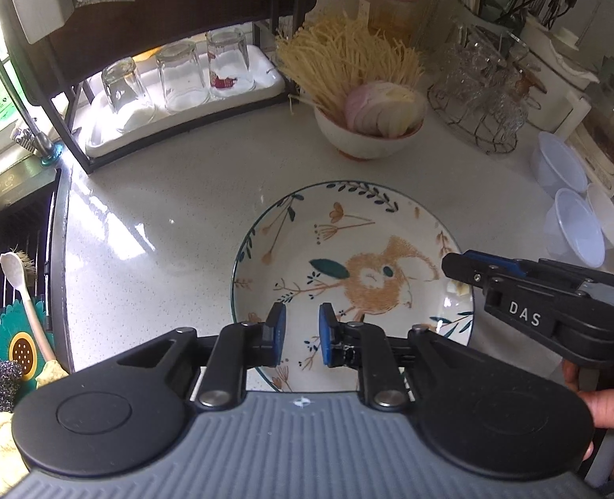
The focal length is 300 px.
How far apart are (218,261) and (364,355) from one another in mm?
202

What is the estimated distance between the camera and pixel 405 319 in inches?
8.99

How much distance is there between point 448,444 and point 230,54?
0.402 metres

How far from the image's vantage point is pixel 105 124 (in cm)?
31.2

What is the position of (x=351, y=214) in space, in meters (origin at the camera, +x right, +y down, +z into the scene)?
(0.038, -0.030, 0.253)

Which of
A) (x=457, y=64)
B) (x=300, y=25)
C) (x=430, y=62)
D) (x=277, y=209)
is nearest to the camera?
(x=277, y=209)

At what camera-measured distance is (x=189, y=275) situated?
25.1 cm

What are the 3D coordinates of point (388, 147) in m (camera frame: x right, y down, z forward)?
(0.078, -0.097, 0.266)

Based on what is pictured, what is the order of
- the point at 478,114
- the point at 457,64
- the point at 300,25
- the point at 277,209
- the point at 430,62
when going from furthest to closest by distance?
the point at 430,62 > the point at 478,114 > the point at 457,64 > the point at 300,25 > the point at 277,209

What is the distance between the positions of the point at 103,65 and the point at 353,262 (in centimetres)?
37.6

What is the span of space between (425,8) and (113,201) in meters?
0.539

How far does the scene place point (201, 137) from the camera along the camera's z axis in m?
0.322

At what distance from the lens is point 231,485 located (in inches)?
1.42

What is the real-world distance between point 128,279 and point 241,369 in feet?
0.746

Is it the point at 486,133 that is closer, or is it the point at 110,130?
the point at 110,130

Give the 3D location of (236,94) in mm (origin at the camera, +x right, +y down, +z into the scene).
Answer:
(-89, -196, 333)

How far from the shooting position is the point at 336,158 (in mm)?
322

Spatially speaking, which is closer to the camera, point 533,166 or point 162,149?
point 162,149

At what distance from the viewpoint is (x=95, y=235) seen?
259 millimetres

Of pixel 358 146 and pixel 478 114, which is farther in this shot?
pixel 478 114

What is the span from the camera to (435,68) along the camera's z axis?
15.30 inches

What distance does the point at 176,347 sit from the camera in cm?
8.1

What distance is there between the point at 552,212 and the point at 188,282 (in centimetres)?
42.6
